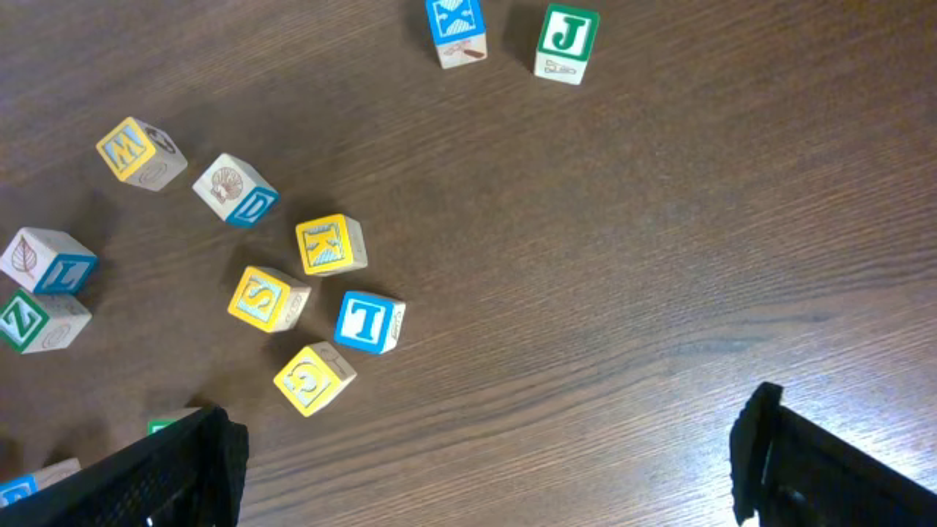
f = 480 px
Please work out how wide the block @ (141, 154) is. 4.0 centimetres
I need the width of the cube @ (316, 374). 3.6 centimetres
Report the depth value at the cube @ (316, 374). 27.3 centimetres
